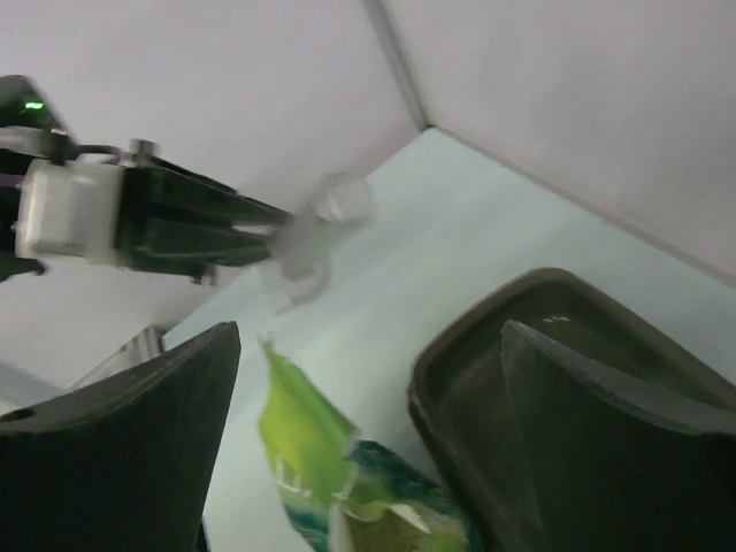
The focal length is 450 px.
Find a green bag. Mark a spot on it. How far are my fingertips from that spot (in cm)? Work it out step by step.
Where the fingertips would meet: at (369, 329), depth ≈ 14.9 cm
Green bag: at (351, 495), depth ≈ 31.1 cm
Forward = object depth - fingertip depth = 31.1 - 14.9 = 16.2 cm
Right of the fingertips ≈ -1.4 cm
Down from the fingertips ≈ 13.4 cm
Distance = √(forward² + right² + down²) = √(16.2² + (-1.4)² + 13.4²) = 21.1 cm
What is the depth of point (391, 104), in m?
0.918
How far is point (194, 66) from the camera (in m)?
0.720
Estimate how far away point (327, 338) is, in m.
0.718
